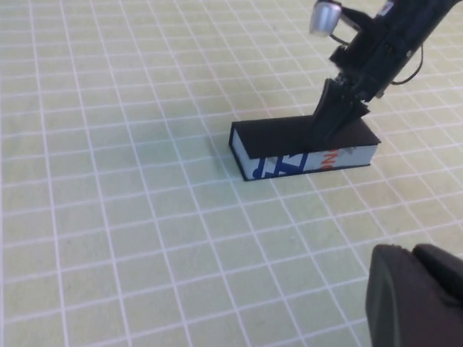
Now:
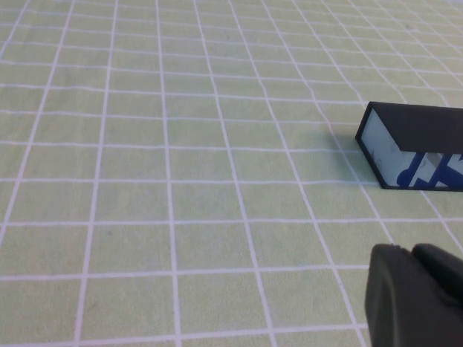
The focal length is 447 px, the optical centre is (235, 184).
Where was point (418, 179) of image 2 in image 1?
[266, 172]
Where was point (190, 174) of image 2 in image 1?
[115, 192]
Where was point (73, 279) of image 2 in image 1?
[53, 274]
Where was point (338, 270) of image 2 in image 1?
[214, 242]
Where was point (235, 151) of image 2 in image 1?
[145, 168]
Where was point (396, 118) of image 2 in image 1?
[249, 136]
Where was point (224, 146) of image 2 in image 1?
[136, 165]
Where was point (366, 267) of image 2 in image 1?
[230, 237]
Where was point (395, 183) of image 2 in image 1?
[252, 177]
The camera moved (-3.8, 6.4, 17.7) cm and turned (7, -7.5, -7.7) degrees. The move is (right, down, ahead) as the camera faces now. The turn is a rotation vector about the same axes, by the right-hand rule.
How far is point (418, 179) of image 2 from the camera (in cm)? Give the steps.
In image 1: (266, 172)
Lens distortion: small
With the camera's turn undone = (266, 172) rotated by (-7, 7.5, 7.7) degrees = (324, 235)
Disparity in x = 324 - 418 = -94 px
Pixels from centre = 324 - 235 = 89 px
Depth = (focal length * move right - pixels from centre * move ahead) / disparity = (447 * (-3.8) - 89 * 17.7) / (-94) = (-1698.6 - 1575.3) / (-94) = -3273.9 / (-94) = 34.8 cm
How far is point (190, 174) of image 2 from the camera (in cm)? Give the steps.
In image 1: (115, 192)
Lens distortion: small
With the camera's turn undone = (115, 192) rotated by (-7, 7.5, 7.7) degrees = (172, 234)
Disparity in y = 234 - 174 = 60 px
Pixels from centre = 234 - 184 = 50 px
Depth = (focal length * move down - pixels from centre * move ahead) / disparity = (447 * 6.4 - 50 * 17.7) / 60 = (2860.8 - 885) / 60 = 1975.8 / 60 = 32.9 cm
